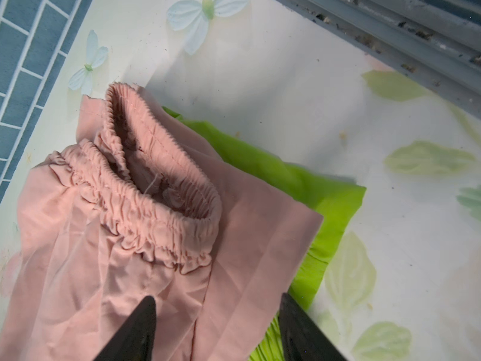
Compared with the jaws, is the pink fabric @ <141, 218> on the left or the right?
left
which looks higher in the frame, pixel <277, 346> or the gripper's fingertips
the gripper's fingertips
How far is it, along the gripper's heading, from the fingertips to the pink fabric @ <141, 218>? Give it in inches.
1.7 in
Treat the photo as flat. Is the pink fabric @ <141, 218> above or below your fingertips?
above
